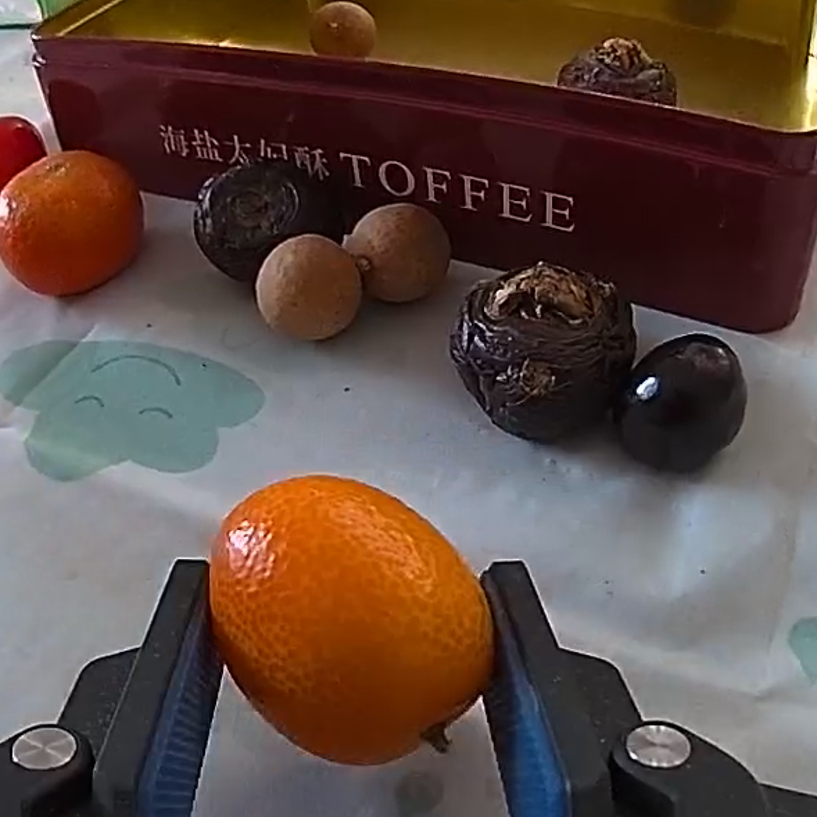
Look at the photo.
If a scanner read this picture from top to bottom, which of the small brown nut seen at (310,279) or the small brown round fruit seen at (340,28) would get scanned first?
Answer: the small brown round fruit
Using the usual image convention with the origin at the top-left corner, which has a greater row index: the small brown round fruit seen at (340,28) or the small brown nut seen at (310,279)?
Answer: the small brown nut
